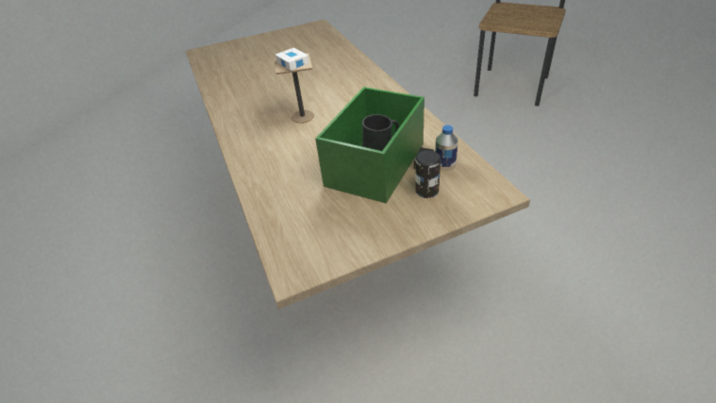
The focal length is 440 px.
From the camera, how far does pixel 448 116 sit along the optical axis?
266.1 cm

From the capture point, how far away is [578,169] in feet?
7.243

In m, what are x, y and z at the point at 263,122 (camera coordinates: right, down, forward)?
(-0.336, -0.284, 1.578)

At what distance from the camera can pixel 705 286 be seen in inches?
65.06

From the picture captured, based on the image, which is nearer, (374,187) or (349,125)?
(374,187)

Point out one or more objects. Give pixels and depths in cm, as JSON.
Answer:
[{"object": "box", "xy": [291, 58], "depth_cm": 139.3}, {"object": "bottle", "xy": [447, 148], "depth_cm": 124.2}, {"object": "mug", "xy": [377, 137], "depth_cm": 119.3}, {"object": "can", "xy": [427, 174], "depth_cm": 115.3}]

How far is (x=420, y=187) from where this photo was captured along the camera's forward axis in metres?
1.195

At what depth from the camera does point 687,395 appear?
4.502 ft

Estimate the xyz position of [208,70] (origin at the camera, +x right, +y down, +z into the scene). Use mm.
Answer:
(-649, -573, 1929)

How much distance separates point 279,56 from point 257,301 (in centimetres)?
94.7

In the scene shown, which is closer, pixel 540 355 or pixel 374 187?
pixel 374 187

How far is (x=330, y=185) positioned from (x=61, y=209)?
69.16 inches

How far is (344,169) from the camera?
1200 millimetres

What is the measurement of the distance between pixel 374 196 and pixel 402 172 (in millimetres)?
124

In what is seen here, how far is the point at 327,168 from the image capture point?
4.031ft

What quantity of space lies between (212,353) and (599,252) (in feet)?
5.177

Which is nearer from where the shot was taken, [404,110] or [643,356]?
[404,110]

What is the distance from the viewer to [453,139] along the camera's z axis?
1237 mm
